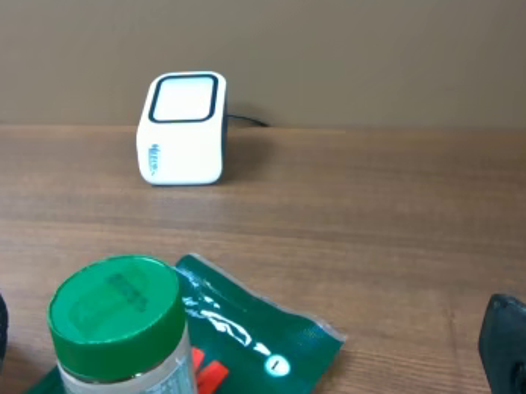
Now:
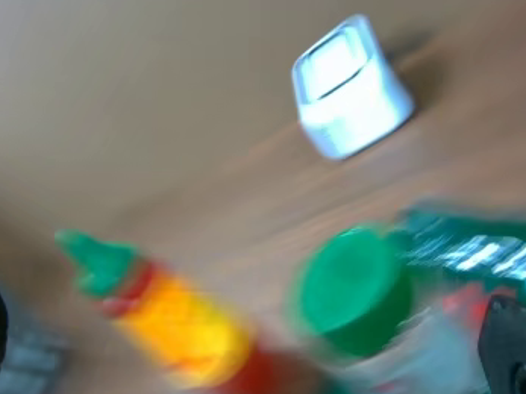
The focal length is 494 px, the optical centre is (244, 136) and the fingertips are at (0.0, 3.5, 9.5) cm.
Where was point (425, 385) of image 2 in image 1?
out of view
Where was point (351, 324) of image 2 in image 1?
[114, 345]
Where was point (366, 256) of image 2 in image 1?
[154, 288]
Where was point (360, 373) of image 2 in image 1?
[95, 393]
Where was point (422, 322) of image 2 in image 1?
[173, 366]
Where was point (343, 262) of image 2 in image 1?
[127, 282]
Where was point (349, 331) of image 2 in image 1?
[109, 350]
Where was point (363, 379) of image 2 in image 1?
out of view
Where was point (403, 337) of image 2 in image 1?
[152, 373]
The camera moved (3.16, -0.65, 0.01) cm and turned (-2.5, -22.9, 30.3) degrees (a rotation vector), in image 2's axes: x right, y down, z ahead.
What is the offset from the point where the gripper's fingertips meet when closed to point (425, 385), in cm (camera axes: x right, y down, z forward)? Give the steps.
In image 1: out of view, so can't triangulate
Depth ~ 22.8 cm
Right of the camera ~ 8.5 cm
Down from the camera ~ 11.7 cm
Offset = (right, down, depth) - fingertips = (8.5, 11.7, 22.8) - (0.0, 3.5, 9.5) = (8.5, 8.2, 13.3) cm
If I closed now, would that point be between the fingertips? no
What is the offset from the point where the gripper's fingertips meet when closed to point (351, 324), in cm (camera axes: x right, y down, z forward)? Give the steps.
In image 1: (114, 345)
Lens distortion: small
With the camera's turn undone = (114, 345) rotated by (2.5, 22.9, -30.3) degrees = (424, 310)
Parallax in x = 424 - 351 = 73 px
Pixels from centre = 424 - 244 = 180 px
Depth = (focal length * move right - pixels from centre * move ahead) / parallax = (494 * 3.16 - 180 * 0.01) / 73 = (1561.04 - 1.8) / 73 = 1559.24 / 73 = 21.4 cm
Right of the camera = (x - centre x) * depth / focal length = (351 - 244) * 21.4 / 494 = 4.6 cm
Down from the camera = (y - centre y) * depth / focal length = (324 - 136) * 21.4 / 494 = 8.1 cm
Offset = (right, down, depth) - fingertips = (4.6, 8.1, 21.4) - (0.0, 3.5, 9.5) = (4.6, 4.6, 11.9) cm
If I closed now, would that point be between the fingertips? no
